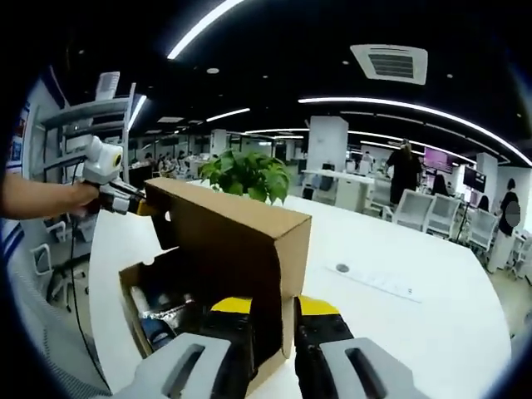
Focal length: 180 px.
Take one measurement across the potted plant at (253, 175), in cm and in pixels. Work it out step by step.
Real size ~ 34.5 cm
Edges: (205, 164), (289, 184)
Size in pixels = sqrt((289 - 205)**2 + (184 - 164)**2) = 86 px
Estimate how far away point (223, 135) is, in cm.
542.8
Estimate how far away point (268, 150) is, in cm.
555.3
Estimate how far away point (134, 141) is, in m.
4.229
